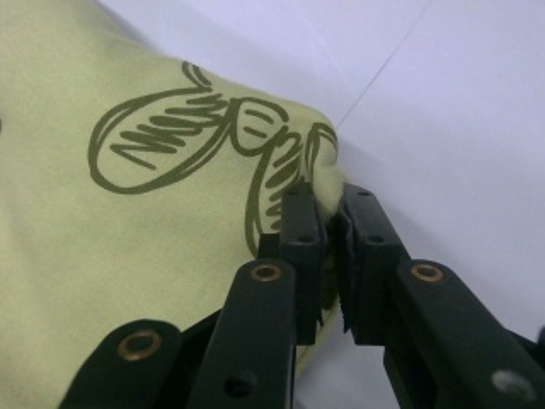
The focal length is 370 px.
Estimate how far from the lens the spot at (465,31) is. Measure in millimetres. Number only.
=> 148
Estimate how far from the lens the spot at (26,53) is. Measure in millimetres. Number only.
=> 149
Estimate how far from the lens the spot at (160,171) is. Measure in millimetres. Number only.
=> 116
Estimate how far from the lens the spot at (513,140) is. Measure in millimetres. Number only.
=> 130
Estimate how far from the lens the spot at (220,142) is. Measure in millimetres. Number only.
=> 119
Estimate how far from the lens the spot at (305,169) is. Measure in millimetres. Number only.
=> 113
